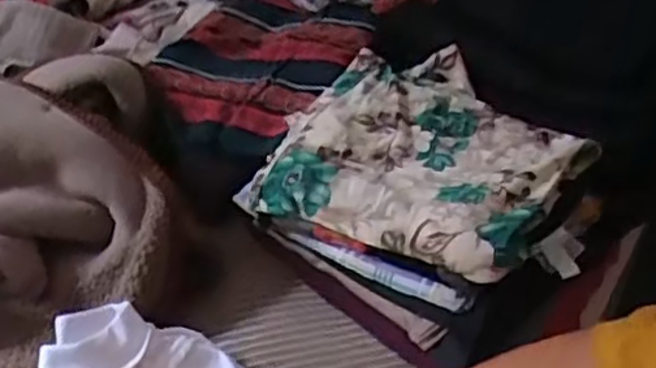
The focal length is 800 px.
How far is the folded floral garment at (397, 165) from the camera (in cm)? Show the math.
Opposite edges: (308, 106), (528, 256)
True size ≈ 22.6 cm
Size in pixels = sqrt((528 - 308)^2 + (256 - 106)^2) = 266 px
Depth = focal length * true size / size in pixels = 800 * 22.6 / 266 = 68.0 cm
